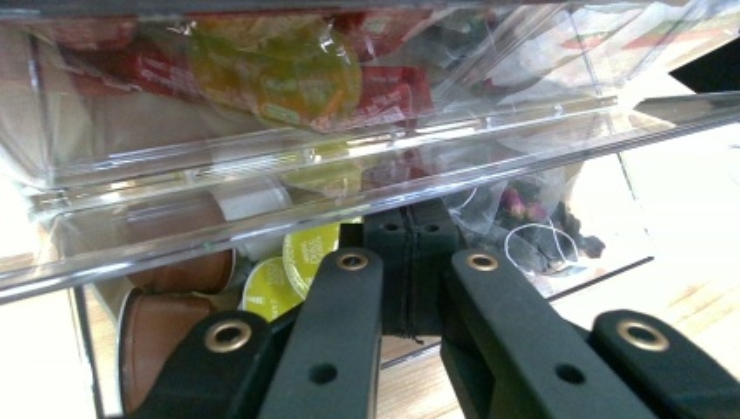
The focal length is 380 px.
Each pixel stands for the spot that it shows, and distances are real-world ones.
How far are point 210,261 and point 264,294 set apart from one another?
3.0 cm

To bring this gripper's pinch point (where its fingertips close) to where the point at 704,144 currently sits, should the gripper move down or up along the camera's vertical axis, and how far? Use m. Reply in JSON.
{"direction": "up", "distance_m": 0.074}

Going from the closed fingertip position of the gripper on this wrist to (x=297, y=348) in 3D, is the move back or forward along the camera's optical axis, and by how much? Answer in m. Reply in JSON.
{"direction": "back", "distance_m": 0.056}

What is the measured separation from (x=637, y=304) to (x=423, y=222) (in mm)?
268

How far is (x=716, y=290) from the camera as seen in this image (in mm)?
292

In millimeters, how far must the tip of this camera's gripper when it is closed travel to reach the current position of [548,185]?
151

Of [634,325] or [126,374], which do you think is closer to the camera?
[634,325]

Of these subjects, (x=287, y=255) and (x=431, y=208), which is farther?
(x=287, y=255)

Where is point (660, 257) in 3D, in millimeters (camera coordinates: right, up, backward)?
(235, -38, -304)

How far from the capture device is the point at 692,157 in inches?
15.41

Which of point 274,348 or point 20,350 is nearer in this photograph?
point 274,348

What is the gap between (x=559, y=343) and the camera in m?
0.055

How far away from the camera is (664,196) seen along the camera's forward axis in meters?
0.349

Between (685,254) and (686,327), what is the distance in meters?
0.072

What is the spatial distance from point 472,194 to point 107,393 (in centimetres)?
18.4

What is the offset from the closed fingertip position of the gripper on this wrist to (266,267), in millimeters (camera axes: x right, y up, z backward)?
(-54, -23, -50)

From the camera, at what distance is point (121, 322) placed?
13.1cm

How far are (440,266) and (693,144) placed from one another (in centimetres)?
47.3

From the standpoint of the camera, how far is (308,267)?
15.1 cm

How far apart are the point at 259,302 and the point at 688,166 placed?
1.448 feet

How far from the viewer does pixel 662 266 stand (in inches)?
11.76

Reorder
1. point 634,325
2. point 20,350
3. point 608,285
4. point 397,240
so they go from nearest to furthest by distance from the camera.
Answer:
1. point 634,325
2. point 397,240
3. point 20,350
4. point 608,285

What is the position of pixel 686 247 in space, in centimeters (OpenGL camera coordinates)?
(26.5, -3.1, -31.5)

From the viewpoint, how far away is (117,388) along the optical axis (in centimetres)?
12.2

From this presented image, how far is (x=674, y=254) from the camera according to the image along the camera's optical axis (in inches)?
12.14

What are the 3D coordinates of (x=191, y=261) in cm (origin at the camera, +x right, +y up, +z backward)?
(-7.5, -2.1, -15.8)

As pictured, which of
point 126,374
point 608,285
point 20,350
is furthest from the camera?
point 608,285
